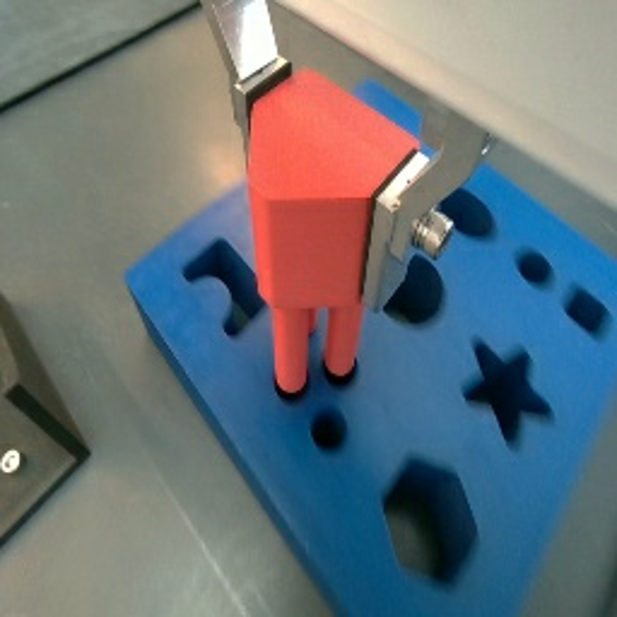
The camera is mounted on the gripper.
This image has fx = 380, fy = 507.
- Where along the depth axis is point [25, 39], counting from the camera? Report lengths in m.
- 0.363m
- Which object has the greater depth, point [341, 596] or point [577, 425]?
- point [577, 425]
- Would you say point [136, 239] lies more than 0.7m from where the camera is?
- no
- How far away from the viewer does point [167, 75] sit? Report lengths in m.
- 0.392m
